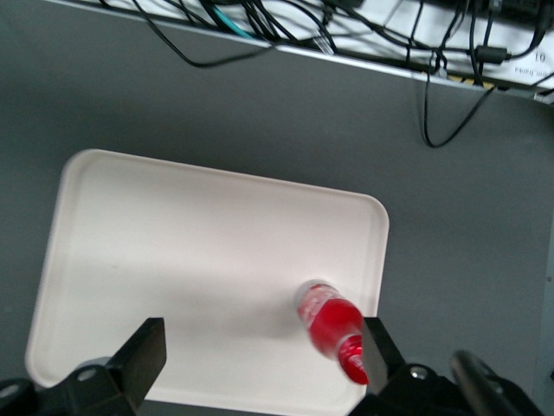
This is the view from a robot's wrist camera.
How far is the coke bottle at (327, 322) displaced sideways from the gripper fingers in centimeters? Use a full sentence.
Relative to the jaws, the side-to-side position of the coke bottle at (327, 322) is 4.7 centimetres right.
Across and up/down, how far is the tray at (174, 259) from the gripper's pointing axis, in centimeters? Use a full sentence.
Aligning the claw with the tray at (174, 259) in gripper coordinates takes 11.4 centimetres left and 3.4 centimetres down.
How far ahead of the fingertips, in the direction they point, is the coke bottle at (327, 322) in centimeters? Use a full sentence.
Looking down the gripper's axis, the fingertips are behind the coke bottle at (327, 322) by 10.8 centimetres.
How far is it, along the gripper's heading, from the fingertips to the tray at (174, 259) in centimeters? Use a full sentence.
In the pointing direction, the distance still to close between the jaws and the tray at (174, 259) is 22.4 centimetres.
